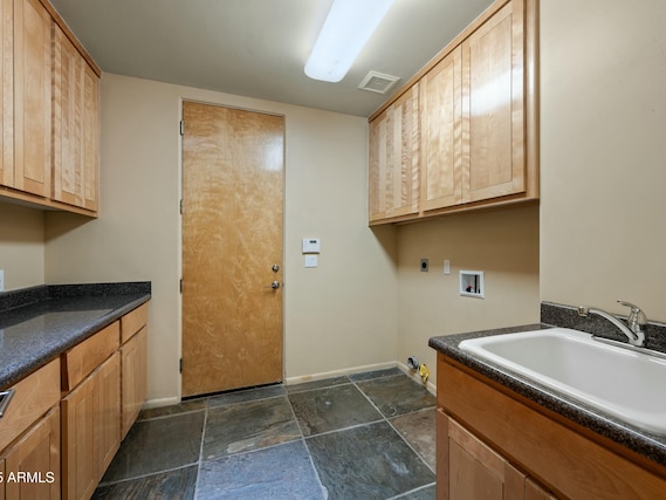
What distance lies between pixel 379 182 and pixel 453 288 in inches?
43.2

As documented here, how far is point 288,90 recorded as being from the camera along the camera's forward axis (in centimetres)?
234

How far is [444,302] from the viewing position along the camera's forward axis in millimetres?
2260

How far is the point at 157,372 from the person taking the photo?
7.51 feet

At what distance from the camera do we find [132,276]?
2.24 meters

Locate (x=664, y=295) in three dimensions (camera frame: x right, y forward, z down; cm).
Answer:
(106, 88, 15)

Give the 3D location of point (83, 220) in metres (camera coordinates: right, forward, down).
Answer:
(-1.75, 2.14, -0.21)

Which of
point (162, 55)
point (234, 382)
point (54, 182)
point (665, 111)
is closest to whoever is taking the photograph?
point (665, 111)

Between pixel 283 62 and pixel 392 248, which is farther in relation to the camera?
pixel 392 248

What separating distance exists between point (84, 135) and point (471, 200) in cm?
240

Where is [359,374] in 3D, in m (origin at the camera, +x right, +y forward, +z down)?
(0.27, 2.77, 1.18)

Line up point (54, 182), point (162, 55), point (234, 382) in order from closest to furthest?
1. point (54, 182)
2. point (162, 55)
3. point (234, 382)

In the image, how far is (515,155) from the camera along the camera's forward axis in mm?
1319

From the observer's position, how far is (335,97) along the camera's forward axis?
2433mm

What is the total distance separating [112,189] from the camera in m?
2.20

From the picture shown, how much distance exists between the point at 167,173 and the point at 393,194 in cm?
176

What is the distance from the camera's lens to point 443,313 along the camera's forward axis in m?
2.27

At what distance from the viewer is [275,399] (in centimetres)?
234

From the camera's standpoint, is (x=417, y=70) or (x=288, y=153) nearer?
(x=417, y=70)

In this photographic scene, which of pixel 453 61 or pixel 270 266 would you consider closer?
pixel 453 61

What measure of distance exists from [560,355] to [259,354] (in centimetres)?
216

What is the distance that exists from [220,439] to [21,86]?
2.10 meters

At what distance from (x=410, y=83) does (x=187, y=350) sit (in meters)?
2.67
